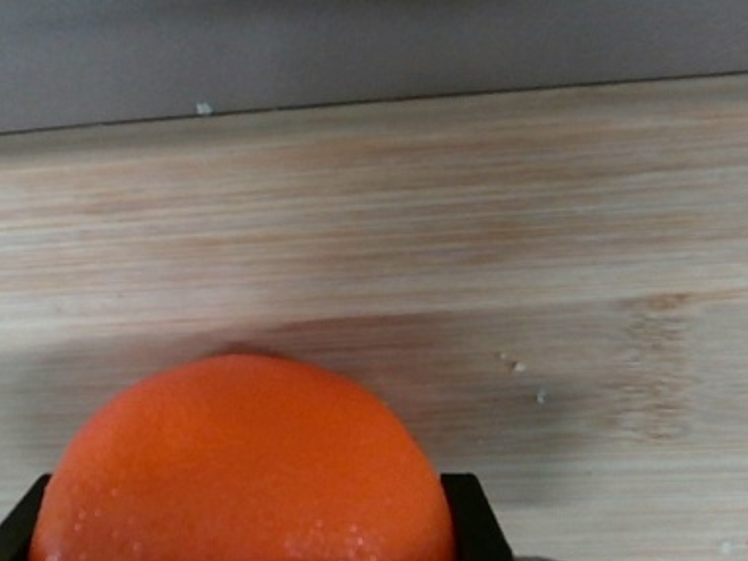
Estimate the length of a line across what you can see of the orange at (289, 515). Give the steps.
True size ≈ 6.4 cm
Endpoints: (40, 515), (447, 515)
Size in pixels = 447 - 40 = 407 px
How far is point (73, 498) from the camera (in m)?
0.113
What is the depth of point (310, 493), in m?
0.111
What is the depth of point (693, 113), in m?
0.120
